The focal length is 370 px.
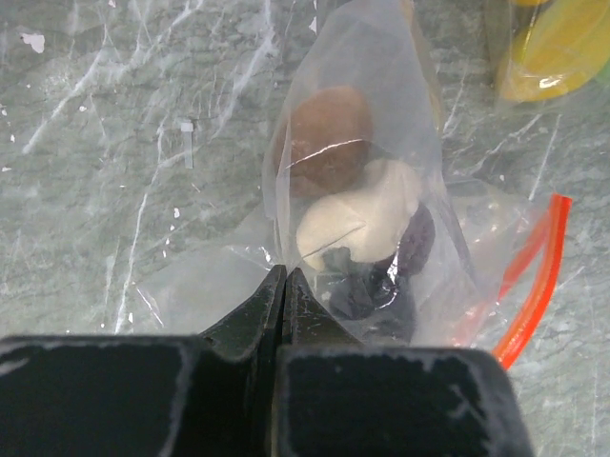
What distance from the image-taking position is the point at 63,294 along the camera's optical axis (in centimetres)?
25.5

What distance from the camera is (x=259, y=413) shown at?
0.064 metres

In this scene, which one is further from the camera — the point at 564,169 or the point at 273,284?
the point at 564,169

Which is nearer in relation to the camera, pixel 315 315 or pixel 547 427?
pixel 315 315

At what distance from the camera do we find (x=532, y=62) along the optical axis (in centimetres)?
25.9

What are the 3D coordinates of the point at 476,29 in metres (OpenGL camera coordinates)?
(0.135, 0.158, -0.289)

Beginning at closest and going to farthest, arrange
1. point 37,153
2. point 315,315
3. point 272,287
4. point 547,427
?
1. point 315,315
2. point 272,287
3. point 37,153
4. point 547,427

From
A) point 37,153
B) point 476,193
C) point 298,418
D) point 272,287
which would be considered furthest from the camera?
point 476,193

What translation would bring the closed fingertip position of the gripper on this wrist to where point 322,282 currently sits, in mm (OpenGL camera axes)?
(10, -13, -81)

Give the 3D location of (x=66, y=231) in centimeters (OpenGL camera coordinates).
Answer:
(-16.1, -0.1, -25.0)

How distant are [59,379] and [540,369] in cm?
41.7

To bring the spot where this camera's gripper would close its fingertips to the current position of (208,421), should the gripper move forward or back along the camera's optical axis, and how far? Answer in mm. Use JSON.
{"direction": "back", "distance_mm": 104}

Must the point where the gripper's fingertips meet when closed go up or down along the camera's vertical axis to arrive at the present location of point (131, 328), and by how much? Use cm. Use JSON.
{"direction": "down", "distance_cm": 5.2}

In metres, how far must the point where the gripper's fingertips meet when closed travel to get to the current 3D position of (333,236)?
0.075

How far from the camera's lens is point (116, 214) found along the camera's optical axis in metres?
0.256

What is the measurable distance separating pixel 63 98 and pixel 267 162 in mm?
138

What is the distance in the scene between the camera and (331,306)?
235mm

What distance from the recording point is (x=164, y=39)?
24.6 centimetres

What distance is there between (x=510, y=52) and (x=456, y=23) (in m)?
0.048

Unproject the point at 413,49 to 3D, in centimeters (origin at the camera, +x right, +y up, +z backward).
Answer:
(8.3, 13.7, -28.1)

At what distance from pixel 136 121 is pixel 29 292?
0.138m

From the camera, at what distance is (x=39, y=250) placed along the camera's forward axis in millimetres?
249

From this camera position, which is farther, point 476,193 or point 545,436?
point 545,436

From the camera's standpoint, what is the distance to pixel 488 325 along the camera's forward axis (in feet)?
1.055

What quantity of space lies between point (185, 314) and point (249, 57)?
7.48 inches

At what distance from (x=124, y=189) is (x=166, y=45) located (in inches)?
3.99

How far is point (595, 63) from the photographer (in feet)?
0.859
